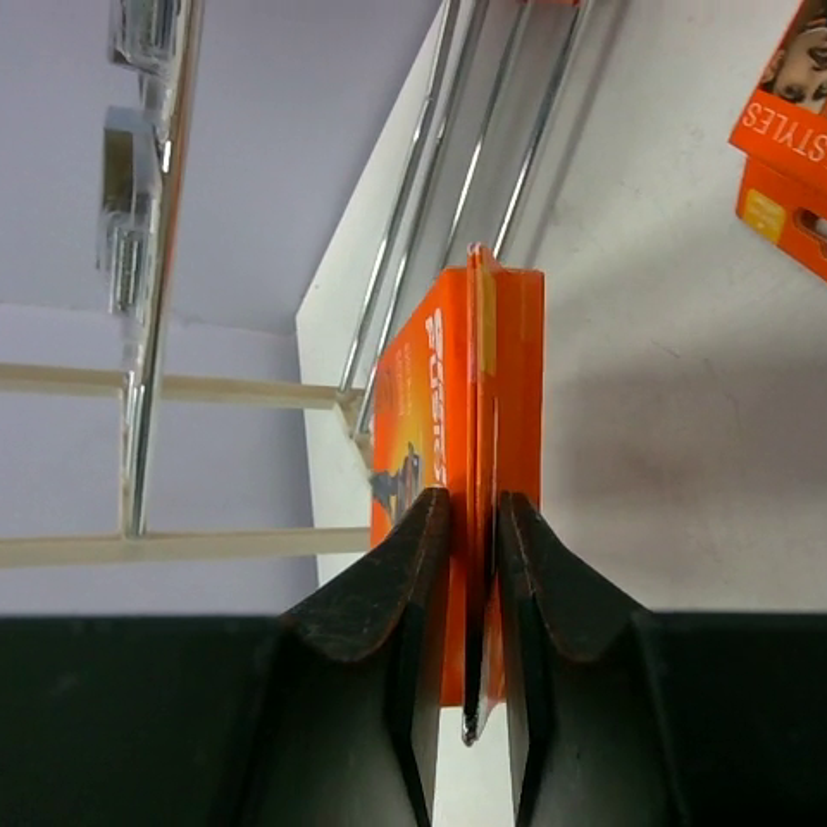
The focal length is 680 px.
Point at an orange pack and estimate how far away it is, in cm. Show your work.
Location: (459, 371)
Edge pixels: (451, 705), (459, 269)
Size in the image = √((459 − 451)² + (705 − 269)²) = 436 px
Real size ≈ 8.5 cm
Depth = focal length × real size / size in the image = 680 × 8.5 / 436 = 13.3 cm
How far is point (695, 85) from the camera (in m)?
0.28
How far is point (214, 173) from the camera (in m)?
0.63
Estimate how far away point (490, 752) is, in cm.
38.7
